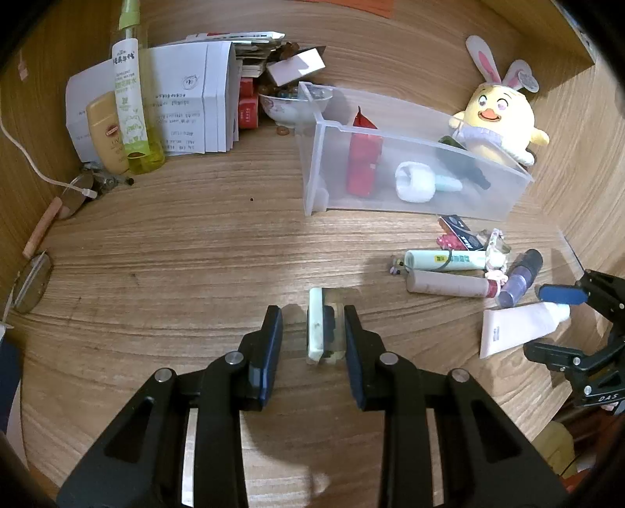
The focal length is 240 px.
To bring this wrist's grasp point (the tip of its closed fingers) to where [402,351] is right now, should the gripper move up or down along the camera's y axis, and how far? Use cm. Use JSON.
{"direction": "down", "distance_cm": 2.2}

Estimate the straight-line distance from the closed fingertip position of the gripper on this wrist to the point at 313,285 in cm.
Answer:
2.3

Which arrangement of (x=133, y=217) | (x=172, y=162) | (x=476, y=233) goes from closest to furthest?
(x=133, y=217)
(x=476, y=233)
(x=172, y=162)

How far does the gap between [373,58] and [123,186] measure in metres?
0.415

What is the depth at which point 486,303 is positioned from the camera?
0.150 m

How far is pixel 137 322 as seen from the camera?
113mm

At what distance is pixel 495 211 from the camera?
21.7 centimetres

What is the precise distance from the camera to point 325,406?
101 millimetres

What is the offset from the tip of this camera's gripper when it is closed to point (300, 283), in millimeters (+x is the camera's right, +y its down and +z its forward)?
(-6, -15, 18)

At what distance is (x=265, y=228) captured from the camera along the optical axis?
0.580ft

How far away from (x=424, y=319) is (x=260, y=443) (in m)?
0.120

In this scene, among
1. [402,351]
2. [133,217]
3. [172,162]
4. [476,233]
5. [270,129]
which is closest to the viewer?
[402,351]

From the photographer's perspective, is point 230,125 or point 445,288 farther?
point 230,125

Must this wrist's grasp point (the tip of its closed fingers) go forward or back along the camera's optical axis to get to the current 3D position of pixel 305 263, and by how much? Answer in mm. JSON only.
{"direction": "forward", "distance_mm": 29}

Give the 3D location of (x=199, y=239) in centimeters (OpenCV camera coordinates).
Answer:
(-8.2, -0.9, 16.2)

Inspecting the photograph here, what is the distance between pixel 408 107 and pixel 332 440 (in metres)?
0.354

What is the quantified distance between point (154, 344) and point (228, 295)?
0.055 meters

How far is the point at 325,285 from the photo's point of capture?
5.87 inches

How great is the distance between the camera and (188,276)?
0.462 feet

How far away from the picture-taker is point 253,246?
16.4cm

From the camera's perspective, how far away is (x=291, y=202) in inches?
7.87

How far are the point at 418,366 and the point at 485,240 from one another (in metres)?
0.146

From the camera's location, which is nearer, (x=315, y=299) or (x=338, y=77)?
(x=315, y=299)

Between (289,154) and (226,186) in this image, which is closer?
(226,186)

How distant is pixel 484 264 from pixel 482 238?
0.133 feet

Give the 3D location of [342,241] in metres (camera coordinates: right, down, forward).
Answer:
(0.023, -0.008, 0.176)

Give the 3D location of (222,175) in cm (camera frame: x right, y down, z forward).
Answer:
(-8.8, -7.6, 21.8)
